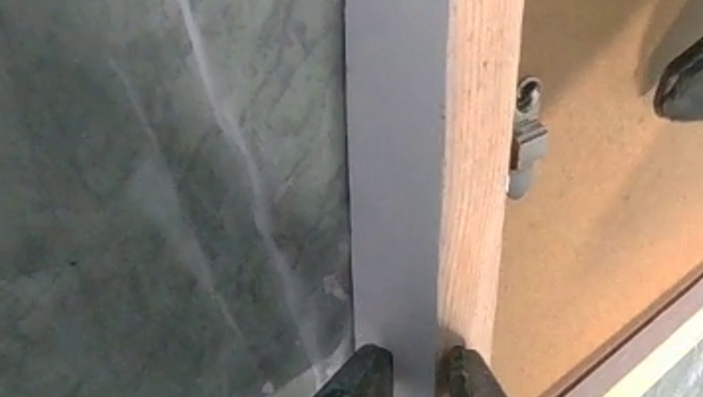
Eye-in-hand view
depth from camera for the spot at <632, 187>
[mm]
192 millimeters
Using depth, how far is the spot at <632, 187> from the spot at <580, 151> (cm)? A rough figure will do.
3 centimeters
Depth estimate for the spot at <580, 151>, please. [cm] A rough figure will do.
17 centimeters
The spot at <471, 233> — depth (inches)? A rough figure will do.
5 inches
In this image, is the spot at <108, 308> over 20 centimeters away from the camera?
no
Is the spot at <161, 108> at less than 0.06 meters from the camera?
no
